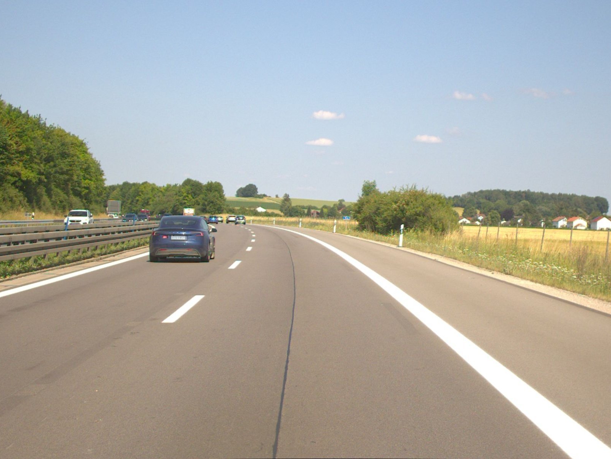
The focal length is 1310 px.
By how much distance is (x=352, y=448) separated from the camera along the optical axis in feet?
27.4

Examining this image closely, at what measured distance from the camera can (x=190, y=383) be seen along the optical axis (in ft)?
38.1

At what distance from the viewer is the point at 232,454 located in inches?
322

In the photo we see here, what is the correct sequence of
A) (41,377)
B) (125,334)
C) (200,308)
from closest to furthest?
(41,377) → (125,334) → (200,308)

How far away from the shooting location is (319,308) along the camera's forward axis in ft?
66.8

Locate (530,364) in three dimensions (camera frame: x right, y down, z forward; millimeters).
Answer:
(2251, 1342, 13059)

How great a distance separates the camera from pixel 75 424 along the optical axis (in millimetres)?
9392

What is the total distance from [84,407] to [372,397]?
7.64 feet

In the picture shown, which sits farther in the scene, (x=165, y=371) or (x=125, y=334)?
(x=125, y=334)

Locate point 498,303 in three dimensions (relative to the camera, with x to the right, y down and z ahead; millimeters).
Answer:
(3191, 1222, 21605)

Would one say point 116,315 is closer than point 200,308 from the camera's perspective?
Yes

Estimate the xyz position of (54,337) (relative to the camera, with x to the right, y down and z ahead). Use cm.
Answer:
(-302, 129, 1583)

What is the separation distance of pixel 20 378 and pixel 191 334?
170 inches

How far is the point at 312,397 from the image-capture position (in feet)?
35.2

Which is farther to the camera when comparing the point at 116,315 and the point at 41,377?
the point at 116,315

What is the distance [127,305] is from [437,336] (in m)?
6.61

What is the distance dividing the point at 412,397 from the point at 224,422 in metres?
1.91

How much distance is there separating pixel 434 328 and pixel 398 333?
0.90 meters

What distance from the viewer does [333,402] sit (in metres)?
10.4

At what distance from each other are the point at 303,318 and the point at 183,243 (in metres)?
19.4

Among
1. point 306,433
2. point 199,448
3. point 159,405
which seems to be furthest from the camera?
point 159,405

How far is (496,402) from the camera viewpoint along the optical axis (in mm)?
10417

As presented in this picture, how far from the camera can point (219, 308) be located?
20.1m
